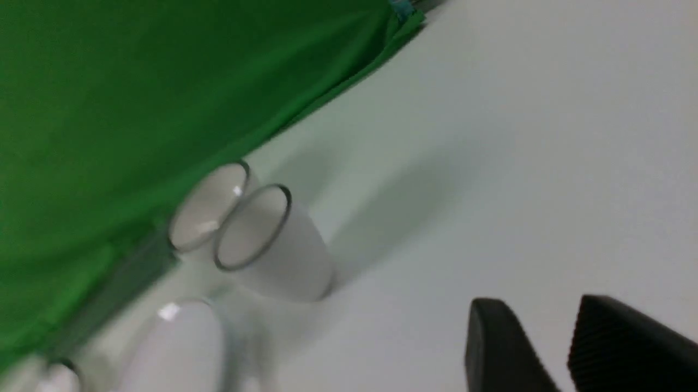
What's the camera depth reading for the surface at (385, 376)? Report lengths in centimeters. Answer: 31.3
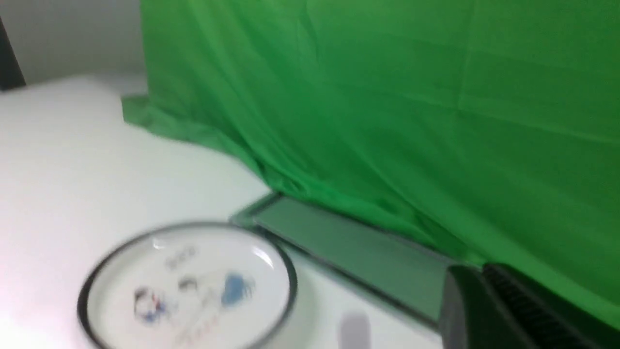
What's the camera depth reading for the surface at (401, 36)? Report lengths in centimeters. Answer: 43.2
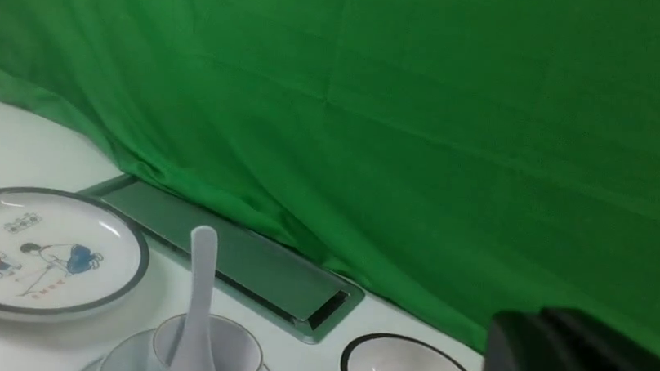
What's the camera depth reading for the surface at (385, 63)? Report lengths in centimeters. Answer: 69.3
